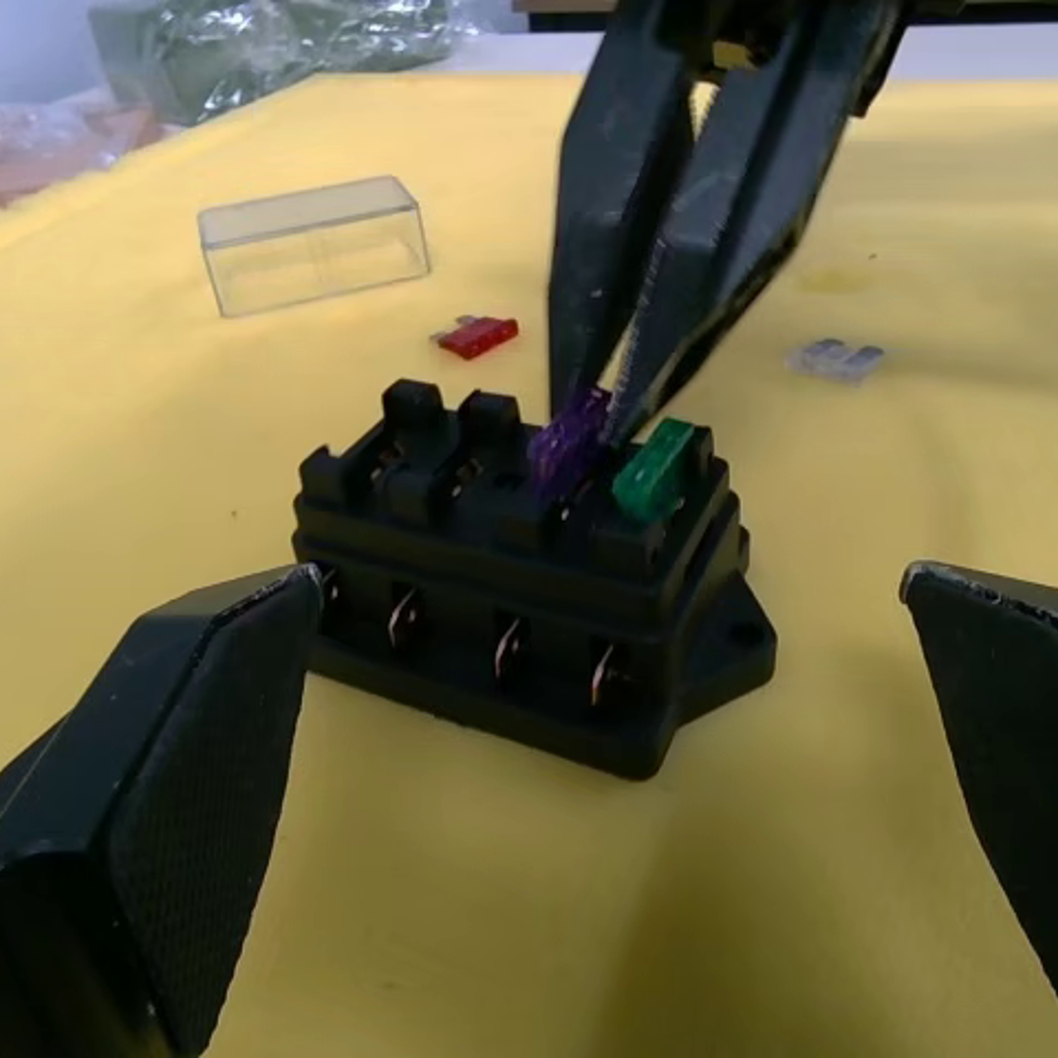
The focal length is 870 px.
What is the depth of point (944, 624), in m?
0.10
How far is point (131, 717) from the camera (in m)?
0.07
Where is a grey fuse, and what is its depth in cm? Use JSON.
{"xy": [838, 360], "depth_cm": 20.8}
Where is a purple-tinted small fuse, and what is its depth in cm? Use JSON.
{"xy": [567, 446], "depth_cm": 12.6}
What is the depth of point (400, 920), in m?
0.10
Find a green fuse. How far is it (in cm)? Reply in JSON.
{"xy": [649, 468], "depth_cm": 11.8}
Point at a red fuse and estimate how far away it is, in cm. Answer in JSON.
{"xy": [477, 336], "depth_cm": 23.2}
